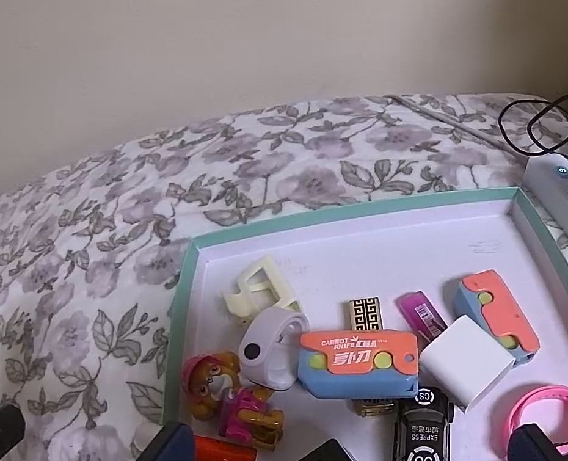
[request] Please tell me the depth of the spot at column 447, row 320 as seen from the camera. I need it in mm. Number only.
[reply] 240
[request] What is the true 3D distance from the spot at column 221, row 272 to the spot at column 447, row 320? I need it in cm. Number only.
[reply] 19
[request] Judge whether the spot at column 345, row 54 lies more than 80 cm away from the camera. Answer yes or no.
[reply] no
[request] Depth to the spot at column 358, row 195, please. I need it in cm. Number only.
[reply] 36
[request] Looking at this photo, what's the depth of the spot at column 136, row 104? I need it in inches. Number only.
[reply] 23
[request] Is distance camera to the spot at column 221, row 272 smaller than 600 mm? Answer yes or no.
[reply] yes
